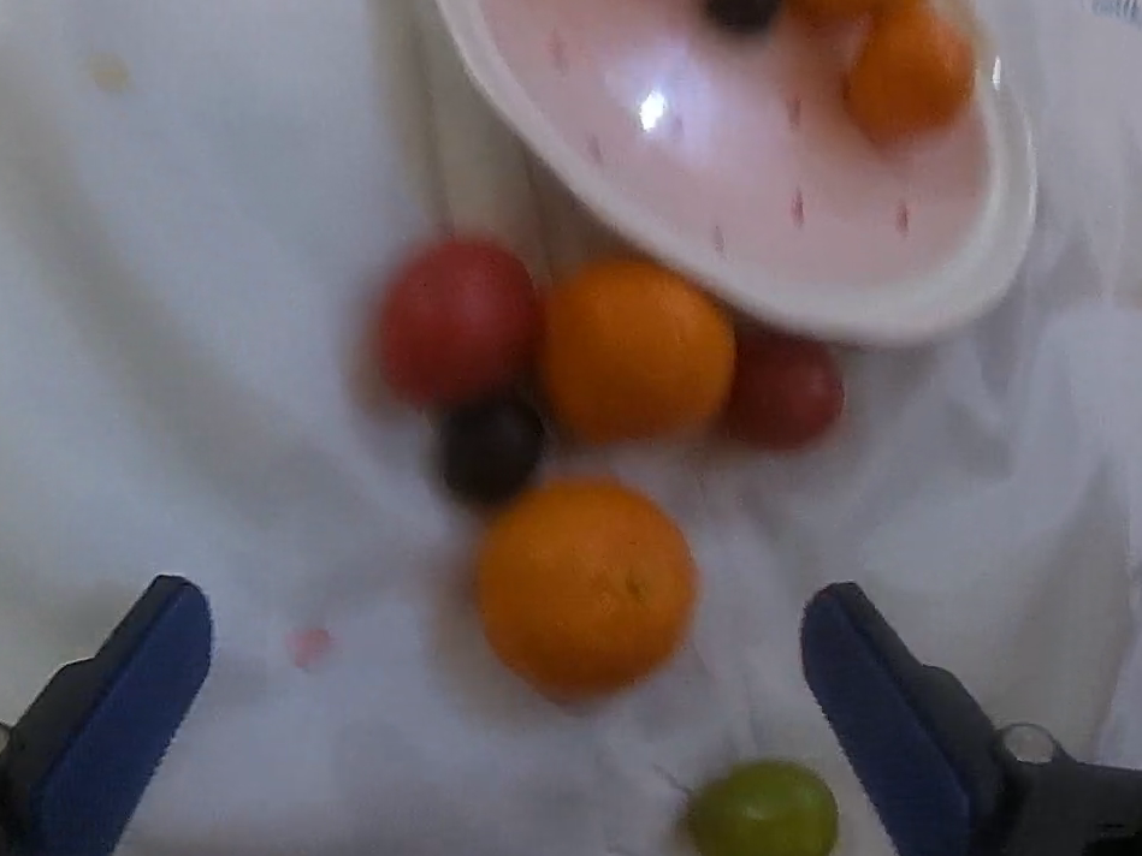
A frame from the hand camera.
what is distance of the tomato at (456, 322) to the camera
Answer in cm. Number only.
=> 14.1
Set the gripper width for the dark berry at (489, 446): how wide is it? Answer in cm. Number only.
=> 2.4
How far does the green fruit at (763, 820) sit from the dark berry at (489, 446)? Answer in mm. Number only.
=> 101
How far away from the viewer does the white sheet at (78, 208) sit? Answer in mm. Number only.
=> 128
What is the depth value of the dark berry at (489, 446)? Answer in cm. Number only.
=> 15.0
